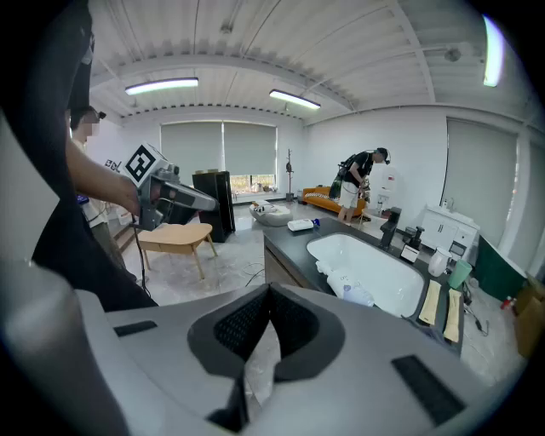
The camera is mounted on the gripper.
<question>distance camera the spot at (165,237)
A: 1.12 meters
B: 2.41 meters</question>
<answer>A: 1.12 meters</answer>
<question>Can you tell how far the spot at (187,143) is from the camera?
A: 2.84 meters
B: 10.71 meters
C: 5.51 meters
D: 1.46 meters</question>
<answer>A: 2.84 meters</answer>
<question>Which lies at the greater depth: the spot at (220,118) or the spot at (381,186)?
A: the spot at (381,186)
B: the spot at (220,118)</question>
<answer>B: the spot at (220,118)</answer>
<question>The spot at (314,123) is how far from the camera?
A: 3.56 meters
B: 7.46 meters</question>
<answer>A: 3.56 meters</answer>
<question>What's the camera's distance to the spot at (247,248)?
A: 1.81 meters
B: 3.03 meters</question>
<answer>A: 1.81 meters</answer>
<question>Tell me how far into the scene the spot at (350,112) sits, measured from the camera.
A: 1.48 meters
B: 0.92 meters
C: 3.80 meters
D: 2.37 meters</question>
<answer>D: 2.37 meters</answer>
